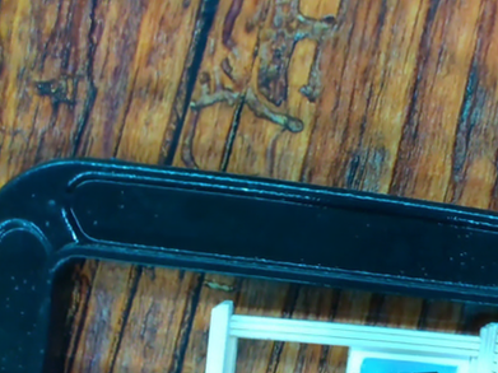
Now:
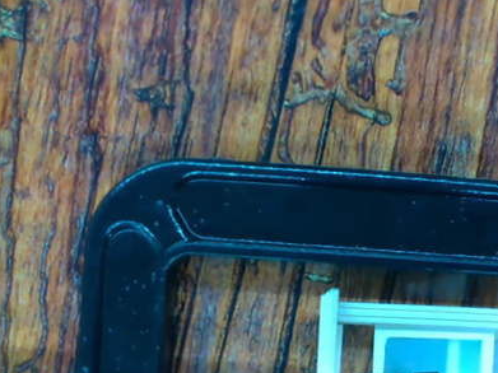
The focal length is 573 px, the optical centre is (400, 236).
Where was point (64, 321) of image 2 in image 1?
out of view
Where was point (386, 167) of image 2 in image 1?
[295, 176]
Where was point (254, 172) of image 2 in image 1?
[151, 175]
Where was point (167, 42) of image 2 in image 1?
[71, 35]
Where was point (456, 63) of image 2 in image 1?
[374, 72]
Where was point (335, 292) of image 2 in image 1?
[227, 305]
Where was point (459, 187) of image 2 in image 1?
[365, 203]
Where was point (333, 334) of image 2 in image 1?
[222, 347]
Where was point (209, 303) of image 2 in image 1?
[104, 306]
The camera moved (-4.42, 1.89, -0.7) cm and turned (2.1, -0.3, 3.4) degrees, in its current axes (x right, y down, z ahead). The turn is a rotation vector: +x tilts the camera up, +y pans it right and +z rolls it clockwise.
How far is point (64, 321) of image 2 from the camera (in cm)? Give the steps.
Match in image 1: out of view, so can't triangulate
Depth by eye ≈ 27.7 cm
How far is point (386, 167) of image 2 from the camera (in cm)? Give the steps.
Match in image 1: (295, 176)
Lens distortion: small
With the camera's turn undone = (295, 176) rotated by (-2.1, 0.3, -3.4) degrees = (296, 203)
Parallax in x = 296 − 386 = -90 px
Pixels from centre = 296 − 400 = -104 px
Depth = (focal length × move right − pixels from centre × move ahead) / parallax = (573 × (-4.42) − (-104) × (-0.7)) / (-90) = (-2532.66 − 72.8) / (-90) = -2605.46 / (-90) = 28.9 cm
